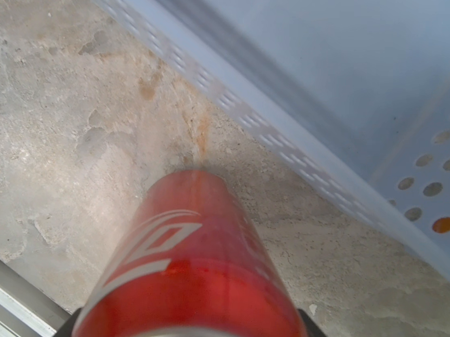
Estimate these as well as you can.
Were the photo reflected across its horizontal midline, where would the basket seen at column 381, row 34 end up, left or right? Right.
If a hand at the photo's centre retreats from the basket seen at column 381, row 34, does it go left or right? Left.
